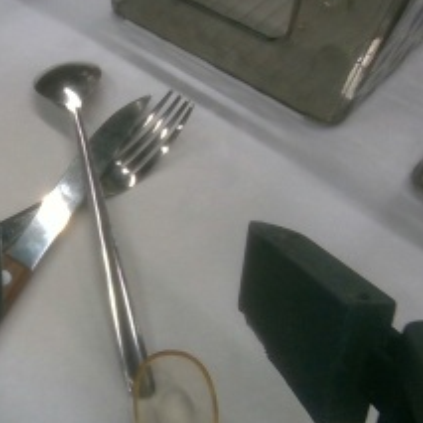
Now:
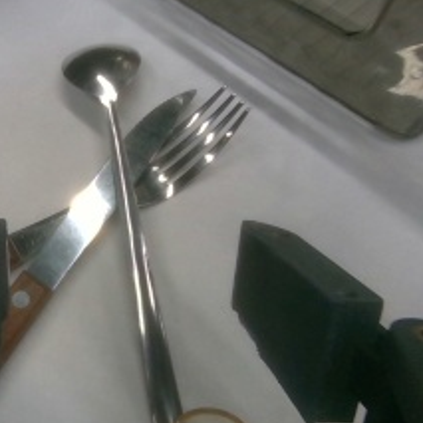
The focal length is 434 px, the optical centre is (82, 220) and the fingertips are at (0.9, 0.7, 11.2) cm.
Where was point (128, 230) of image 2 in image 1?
[96, 216]
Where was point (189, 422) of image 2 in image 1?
[154, 363]
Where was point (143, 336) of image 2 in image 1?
[113, 307]
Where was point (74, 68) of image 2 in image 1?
[44, 83]
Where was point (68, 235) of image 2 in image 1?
[43, 223]
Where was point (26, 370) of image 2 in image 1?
[9, 349]
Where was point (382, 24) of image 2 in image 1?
[294, 29]
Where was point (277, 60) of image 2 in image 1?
[219, 67]
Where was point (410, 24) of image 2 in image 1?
[315, 27]
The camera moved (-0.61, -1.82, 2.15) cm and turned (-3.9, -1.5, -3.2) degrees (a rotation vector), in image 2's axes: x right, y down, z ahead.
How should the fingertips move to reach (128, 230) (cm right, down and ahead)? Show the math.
In image 1: (96, 216)
Lens distortion: small
With the camera's turn undone = (96, 216) rotated by (3.9, 1.5, 3.2) degrees = (108, 187)
Shift in y = 187 - 230 = -43 px
Pixels from centre = 187 - 220 = -33 px
Depth = (focal length × move down - pixels from centre × move ahead) / shift = (434 × (-1.82) - (-33) × 2.15) / (-43) = (-789.88 - (-70.95)) / (-43) = -718.93 / (-43) = 16.7 cm
Right of the camera = (x - centre x) × depth / focal length = (128 - 82) × 16.7 / 434 = 1.8 cm
Down from the camera = (y - centre y) × depth / focal length = (230 - 220) × 16.7 / 434 = 0.4 cm
From the fingertips = (right, down, depth) - fingertips = (1.8, 0.4, 16.7) - (0.9, 0.7, 11.2) = (0.9, -0.3, 5.5) cm
Would the fingertips close on that exact spot? no
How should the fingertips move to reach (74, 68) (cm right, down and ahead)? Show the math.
In image 1: (44, 83)
Lens distortion: small
With the camera's turn undone = (44, 83) rotated by (3.9, 1.5, 3.2) degrees = (63, 48)
Shift in y = 48 - 68 = -20 px
Pixels from centre = 48 - 220 = -172 px
Depth = (focal length × move down - pixels from centre × move ahead) / shift = (434 × (-1.82) - (-172) × 2.15) / (-20) = (-789.88 - (-369.8)) / (-20) = -420.08 / (-20) = 21.0 cm
Right of the camera = (x - centre x) × depth / focal length = (74 - 82) × 21.0 / 434 = -0.4 cm
Down from the camera = (y - centre y) × depth / focal length = (68 - 220) × 21.0 / 434 = -7.4 cm
From the fingertips = (right, down, depth) - fingertips = (-0.4, -7.4, 21.0) - (0.9, 0.7, 11.2) = (-1.3, -8.1, 9.8) cm
Would the fingertips close on that exact spot? no
